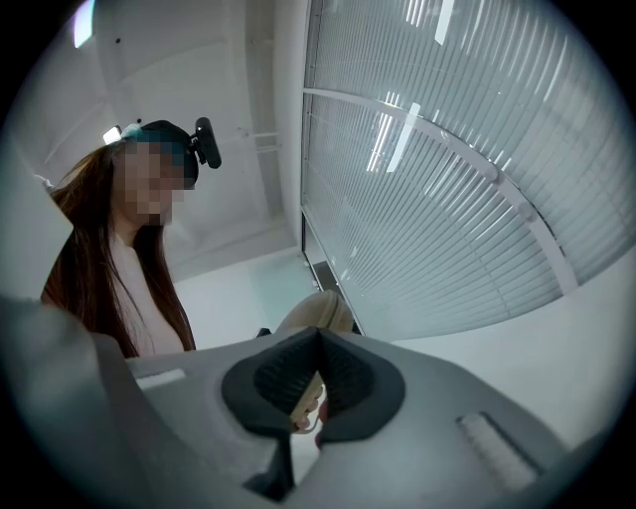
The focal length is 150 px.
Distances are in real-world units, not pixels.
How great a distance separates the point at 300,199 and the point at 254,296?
132.4 cm

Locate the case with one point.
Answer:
(321,310)

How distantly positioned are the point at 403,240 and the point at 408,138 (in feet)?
1.095

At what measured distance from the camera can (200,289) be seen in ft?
5.732

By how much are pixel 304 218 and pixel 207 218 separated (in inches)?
71.21

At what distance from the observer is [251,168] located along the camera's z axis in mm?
1860

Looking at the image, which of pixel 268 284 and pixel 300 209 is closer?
pixel 300 209

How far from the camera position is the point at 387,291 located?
641 millimetres

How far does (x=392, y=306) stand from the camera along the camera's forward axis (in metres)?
0.626

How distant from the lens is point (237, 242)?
8.025 feet

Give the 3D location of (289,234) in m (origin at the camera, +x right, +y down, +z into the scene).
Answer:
(-0.515, -0.308, 2.593)

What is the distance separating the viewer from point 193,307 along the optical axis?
161.6 centimetres

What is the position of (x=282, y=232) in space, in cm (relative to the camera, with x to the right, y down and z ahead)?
(-64.8, -34.9, 262.4)

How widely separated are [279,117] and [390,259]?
5.954 ft

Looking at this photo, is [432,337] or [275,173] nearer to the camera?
[432,337]

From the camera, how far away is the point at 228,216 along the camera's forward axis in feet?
7.765

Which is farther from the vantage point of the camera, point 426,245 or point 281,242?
point 281,242

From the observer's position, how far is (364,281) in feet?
2.649
